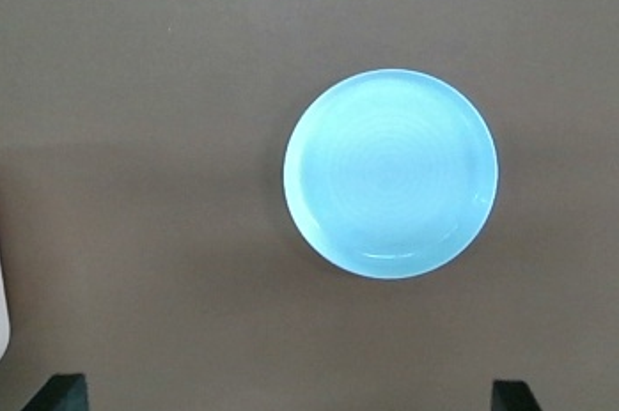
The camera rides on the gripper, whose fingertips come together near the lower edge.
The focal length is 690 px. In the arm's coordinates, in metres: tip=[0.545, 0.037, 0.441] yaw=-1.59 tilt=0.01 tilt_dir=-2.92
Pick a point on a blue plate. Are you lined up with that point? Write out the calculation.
Blue plate: pixel (391, 172)
Spot straight below the gripper: (322, 150)
Offset right in the image ≈ 0.059 m
Offset up in the image ≈ -0.021 m
Image right, in the arm's axes = (cos(yaw), sin(yaw)) = (cos(-1.59), sin(-1.59)) = (-0.019, -1.000)
Image up, in the arm's axes = (-sin(yaw), cos(yaw)) = (1.000, -0.019)
Move = offset right × image right + offset up × image up = 0.059 × (-0.019, -1.000) + (-0.021) × (1.000, -0.019) = (-0.022, -0.059) m
Goal = tip + move = (0.545, 0.037) + (-0.022, -0.059) = (0.523, -0.022) m
Distance to move = √((-0.022)² + (-0.059)²) = 0.063 m
Lined up (within 0.02 m)? 0.063 ≥ 0.02, so no
